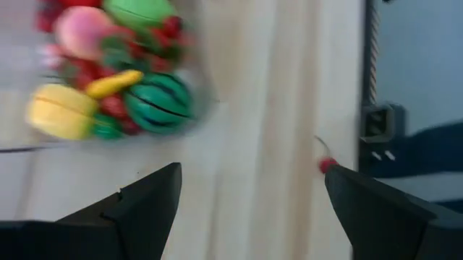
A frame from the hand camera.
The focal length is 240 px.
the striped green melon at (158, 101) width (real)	5.8 cm
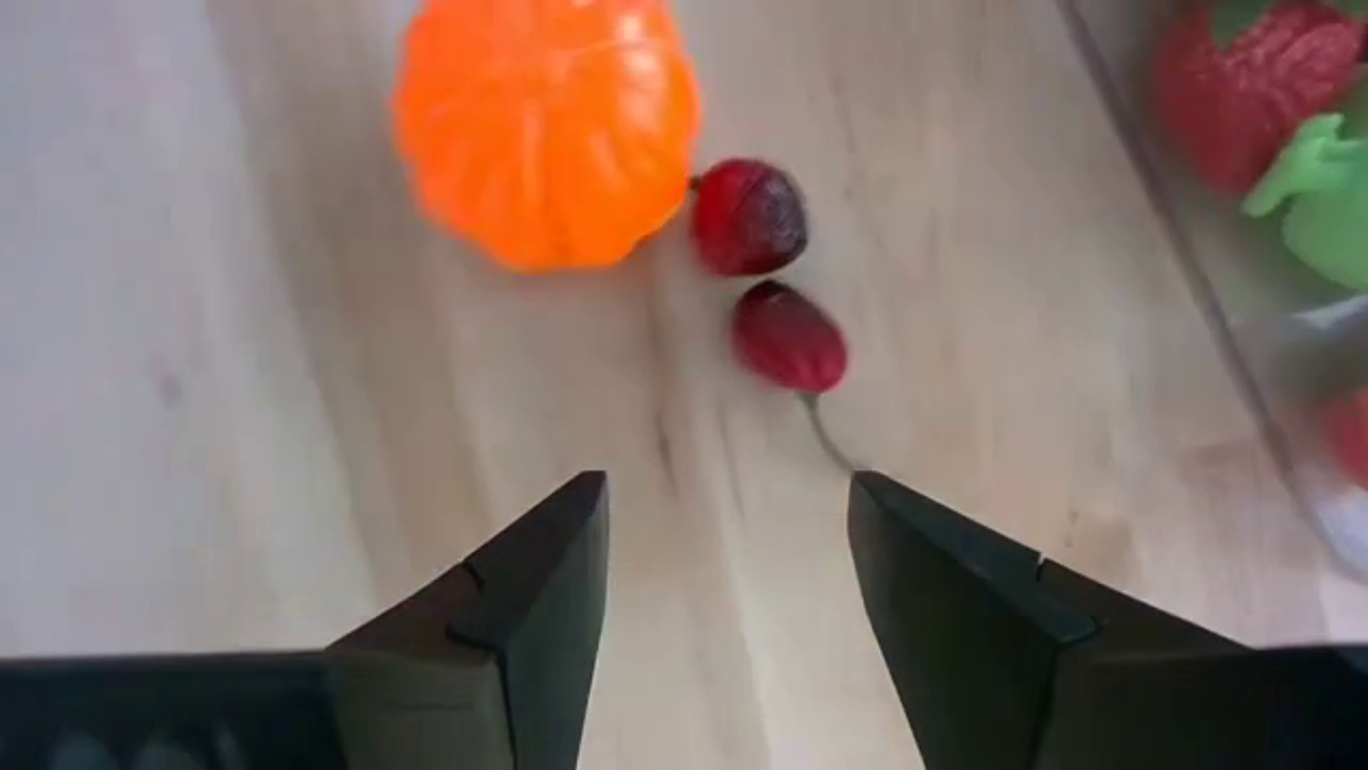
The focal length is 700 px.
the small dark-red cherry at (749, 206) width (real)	2.0 cm
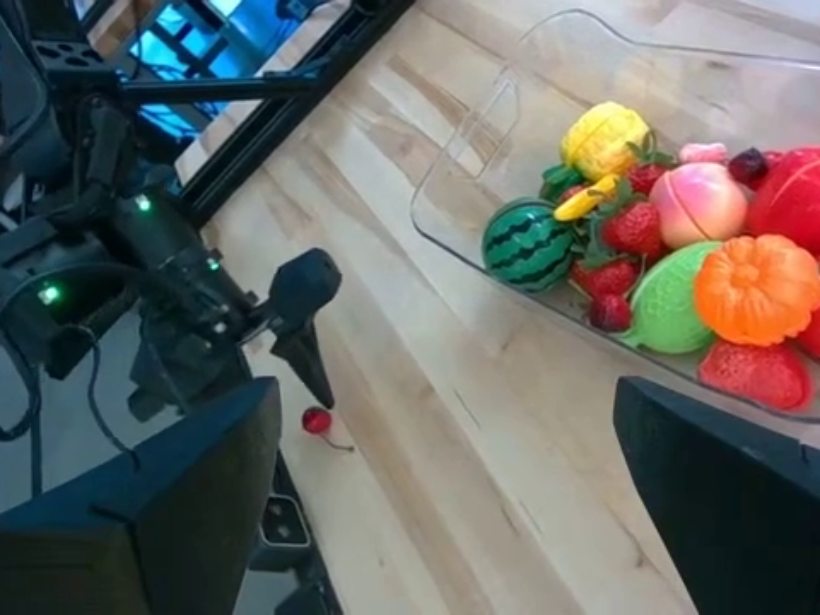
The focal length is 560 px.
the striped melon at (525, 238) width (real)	5.9 cm
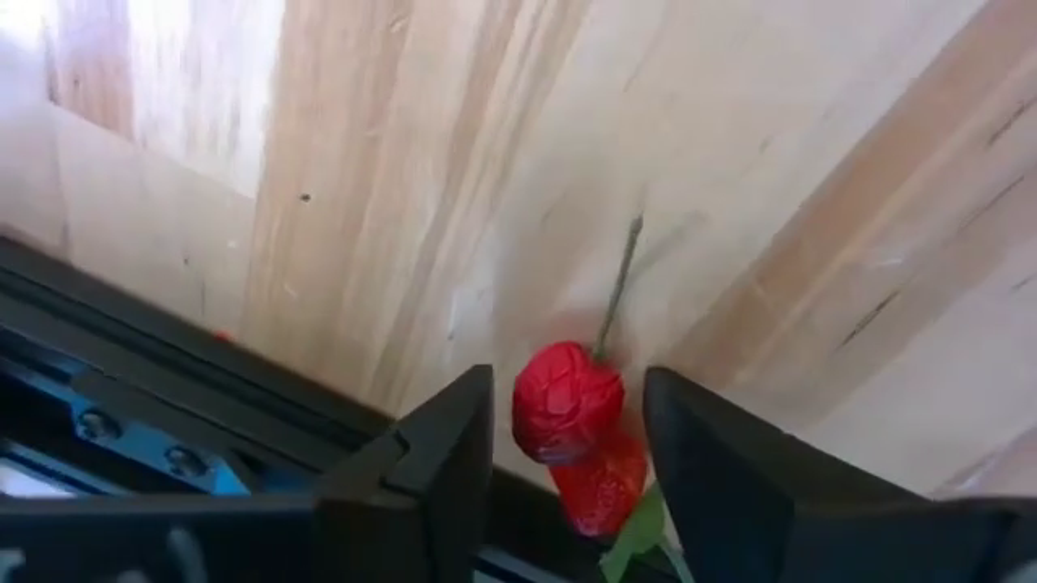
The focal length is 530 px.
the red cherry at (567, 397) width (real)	2.3 cm
